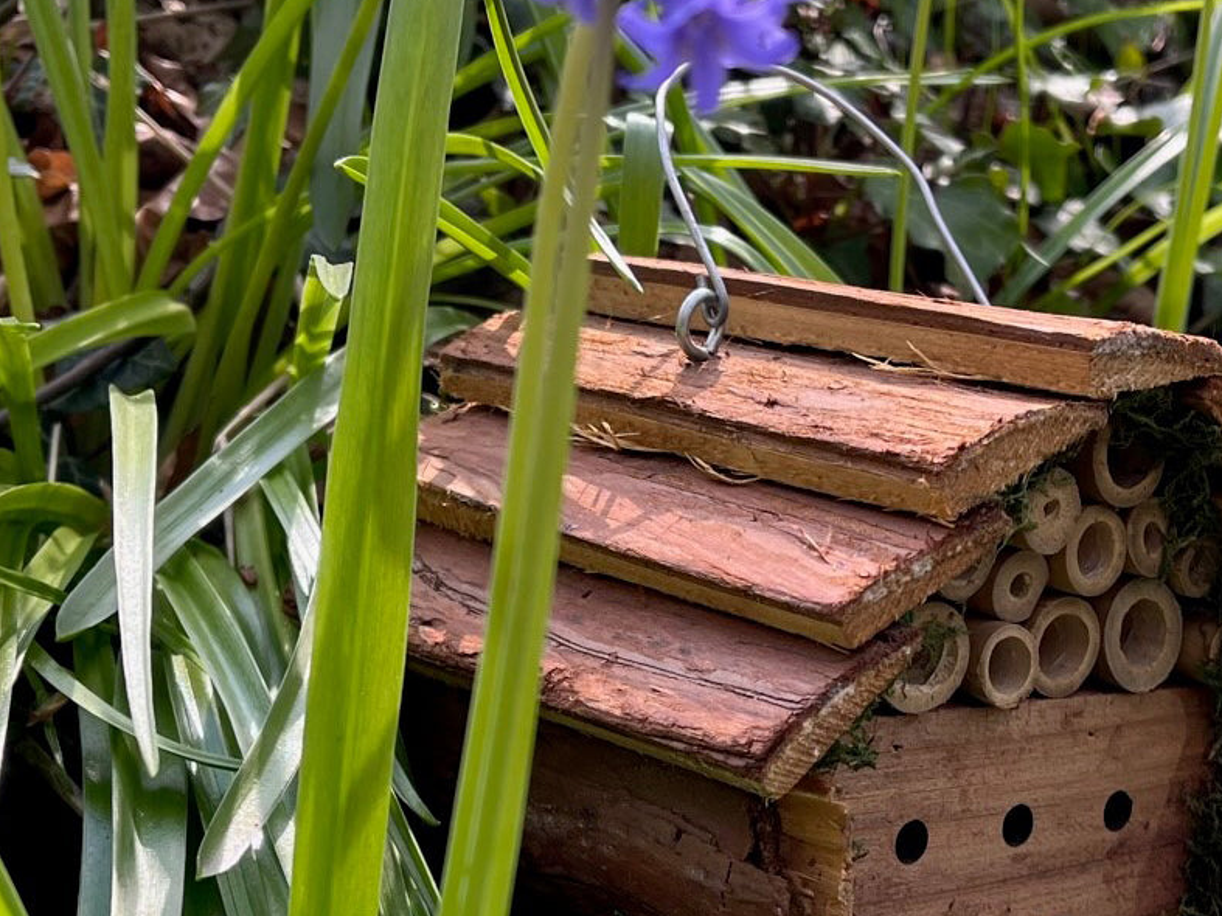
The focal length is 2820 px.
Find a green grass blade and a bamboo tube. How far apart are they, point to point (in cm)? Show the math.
Green grass blade: pixel (361, 578), depth ≈ 38.8 cm
Bamboo tube: pixel (1140, 635), depth ≈ 47.8 cm
Offset in the image plane ≈ 11.6 cm
Depth offset = 47.8 − 38.8 = 9.0 cm
Straight-line distance = √(offset in the image plane² + depth offset²) = √(11.6² + 9.0²) = 14.7 cm
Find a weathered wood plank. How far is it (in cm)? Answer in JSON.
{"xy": [789, 413], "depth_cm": 44.1}
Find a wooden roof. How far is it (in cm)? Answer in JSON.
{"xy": [814, 502], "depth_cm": 43.3}
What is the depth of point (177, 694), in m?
0.461
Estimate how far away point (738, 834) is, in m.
0.427
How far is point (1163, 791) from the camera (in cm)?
49.3
